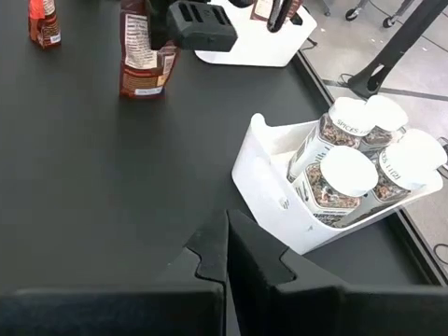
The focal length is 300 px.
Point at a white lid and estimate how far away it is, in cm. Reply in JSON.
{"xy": [348, 169], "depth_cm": 25.0}
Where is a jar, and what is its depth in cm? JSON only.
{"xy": [331, 185], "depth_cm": 24.7}
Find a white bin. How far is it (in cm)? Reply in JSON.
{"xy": [284, 217], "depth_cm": 28.0}
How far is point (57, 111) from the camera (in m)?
0.34
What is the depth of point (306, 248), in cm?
28.7
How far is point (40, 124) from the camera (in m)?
0.33
